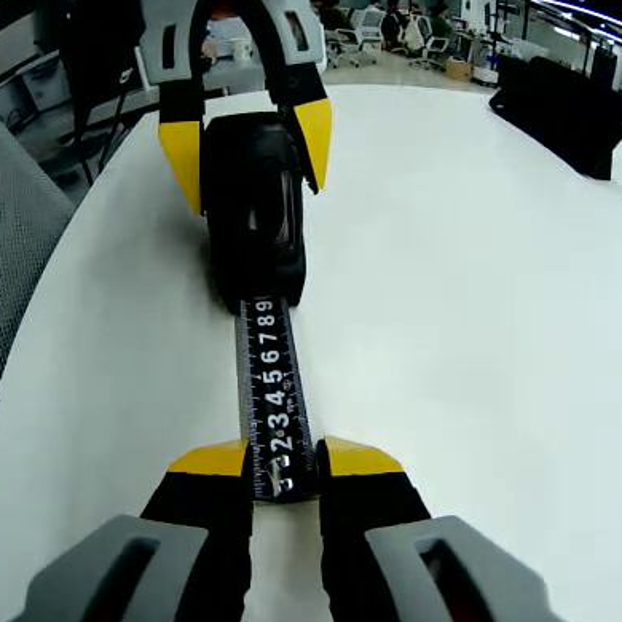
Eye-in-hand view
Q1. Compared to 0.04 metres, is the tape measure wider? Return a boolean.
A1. False

